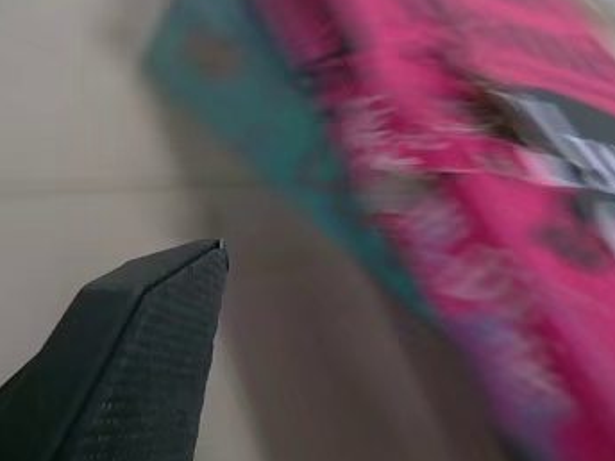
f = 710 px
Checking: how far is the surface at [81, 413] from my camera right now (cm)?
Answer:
6.5 cm
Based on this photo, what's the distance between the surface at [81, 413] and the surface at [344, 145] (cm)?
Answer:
10.9 cm
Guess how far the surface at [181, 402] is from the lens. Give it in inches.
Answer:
3.5 in
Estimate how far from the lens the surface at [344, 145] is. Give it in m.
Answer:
0.164 m
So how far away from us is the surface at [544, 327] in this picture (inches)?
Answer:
4.7 in
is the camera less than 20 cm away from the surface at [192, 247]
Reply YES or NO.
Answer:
YES
